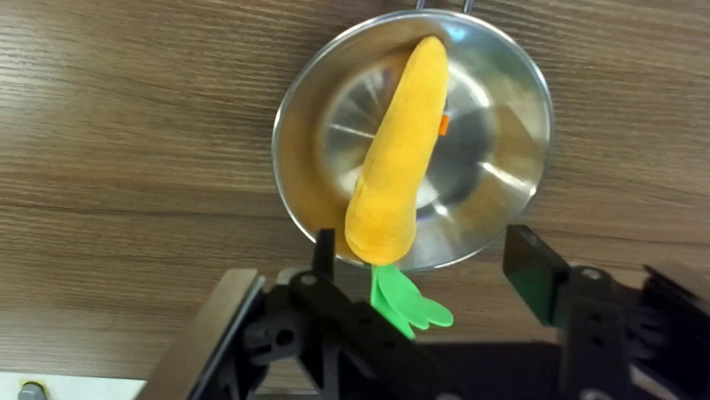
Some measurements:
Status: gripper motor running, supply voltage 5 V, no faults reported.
### How far from the camera would you say the point at (17, 176) is? Report lengths in inches. Leave out the unit.
9.2

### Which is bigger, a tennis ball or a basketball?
A basketball is bigger than a tennis ball.

### Work out how far the silver pan at (472, 166) is from the point at (17, 176). Report lengths in inches. Leave out the unit.
10.3

### What's the distance to the point at (101, 306) from the camera position? Report lengths in inches. Leave out the unit.
11.2

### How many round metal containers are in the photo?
Just one

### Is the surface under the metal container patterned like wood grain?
Yes, the surface has a wood-grain pattern.

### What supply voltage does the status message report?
5 V

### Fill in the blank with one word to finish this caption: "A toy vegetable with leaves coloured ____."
Green

### Which is closer to where the photo was taken from, the point at (104, 367) or the silver pan at (472, 166)?
silver pan at (472, 166)

